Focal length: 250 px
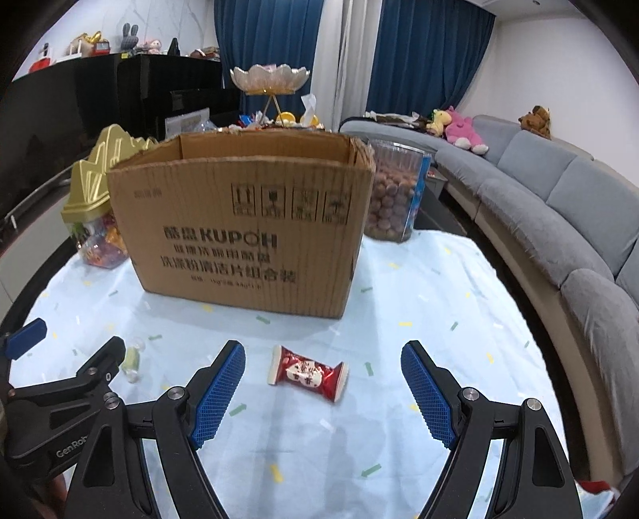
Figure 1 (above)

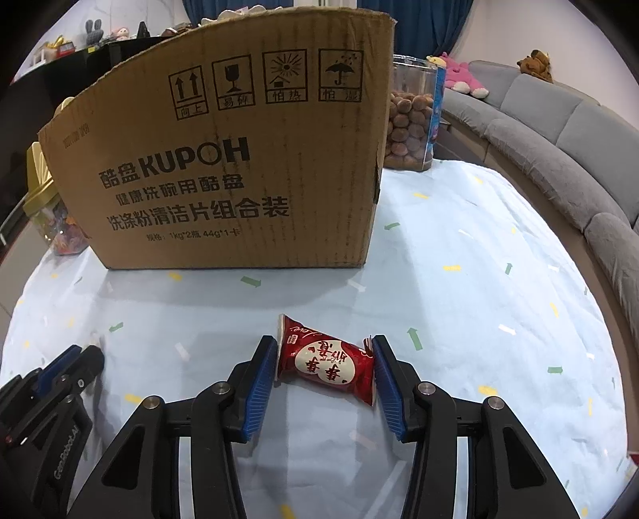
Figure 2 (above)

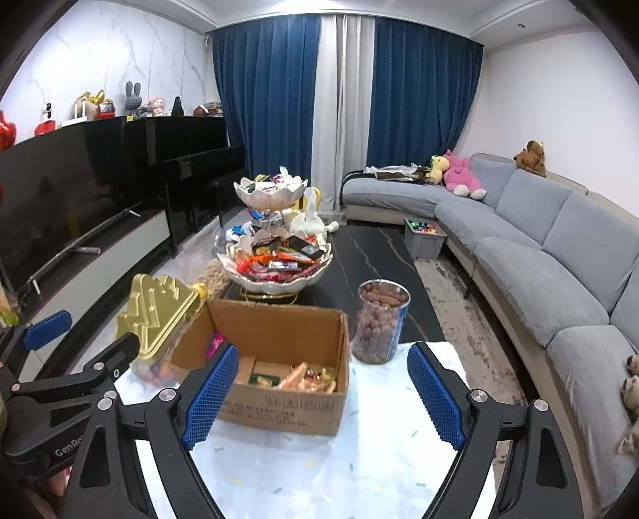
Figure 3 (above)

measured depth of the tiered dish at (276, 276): 55.5 centimetres
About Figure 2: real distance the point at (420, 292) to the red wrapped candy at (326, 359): 8.4 centimetres
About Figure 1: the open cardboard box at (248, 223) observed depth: 17.1 centimetres
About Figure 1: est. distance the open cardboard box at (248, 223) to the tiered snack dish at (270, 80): 45.8 centimetres
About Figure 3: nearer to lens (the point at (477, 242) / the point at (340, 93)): the point at (477, 242)
